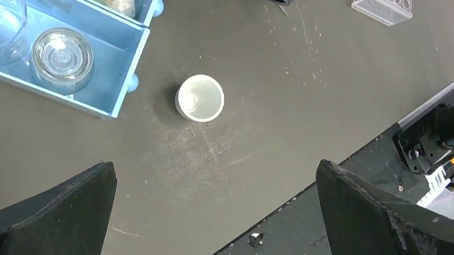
Q: How much left-right adjustment before the fingers are lined up with the small white cup? A rough figure will do.
A: Approximately 14 millimeters to the left.
Q: What distance along the pointing axis separates the jaws from the small white cup? A rough figure will do.
A: Around 172 millimeters to go.
